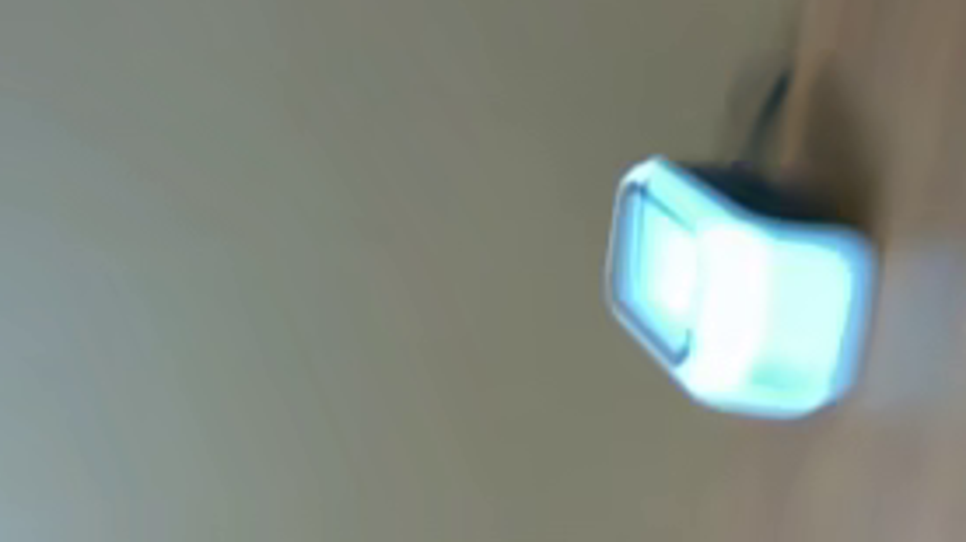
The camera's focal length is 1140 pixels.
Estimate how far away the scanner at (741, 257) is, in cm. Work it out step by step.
Physical size ≈ 11.6 cm
Opposite edges: (726, 410), (750, 170)
Size in pixels = sqrt((750 - 726)^2 + (410 - 170)^2) = 241 px
Distance = focal length * physical size / size in pixels = 1140 * 11.6 / 241 = 54.9 cm
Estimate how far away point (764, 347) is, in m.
0.516
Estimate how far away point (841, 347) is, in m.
0.513
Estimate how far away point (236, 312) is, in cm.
68.1
